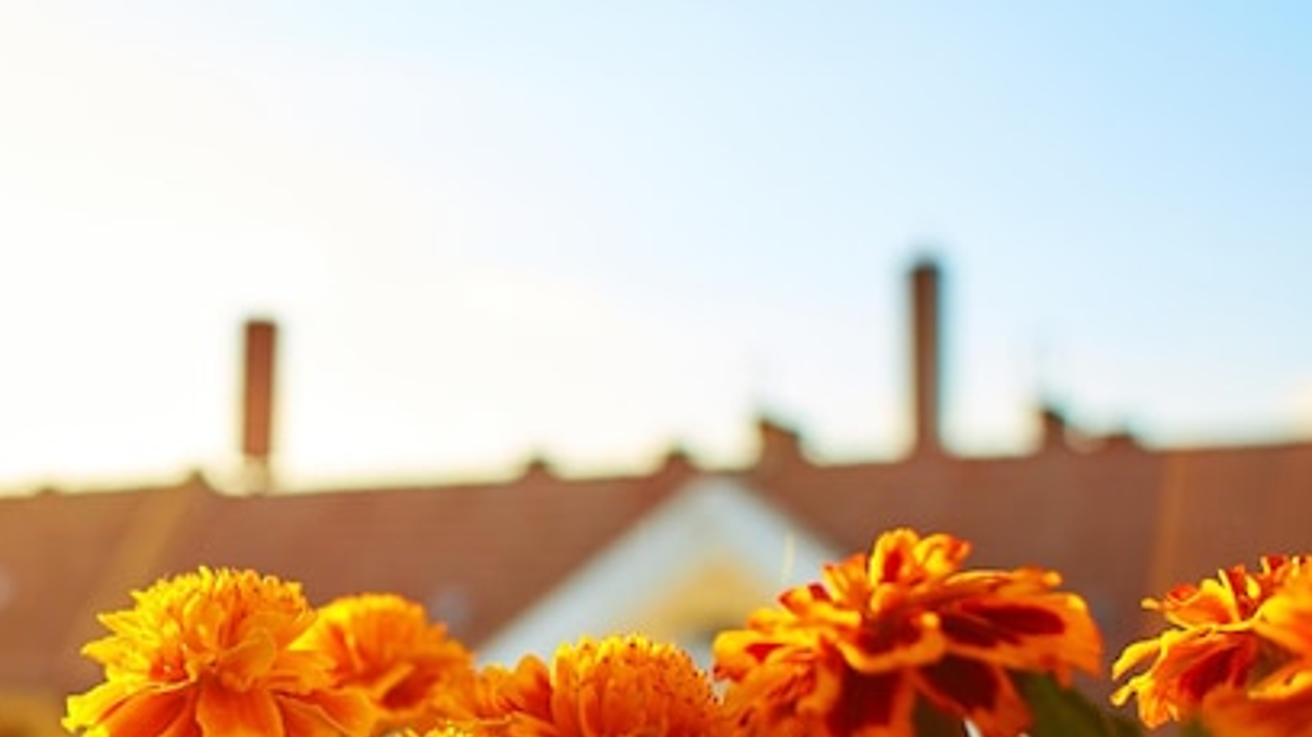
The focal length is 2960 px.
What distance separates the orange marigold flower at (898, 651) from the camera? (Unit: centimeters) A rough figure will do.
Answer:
The camera is 41 cm from the orange marigold flower at (898, 651).
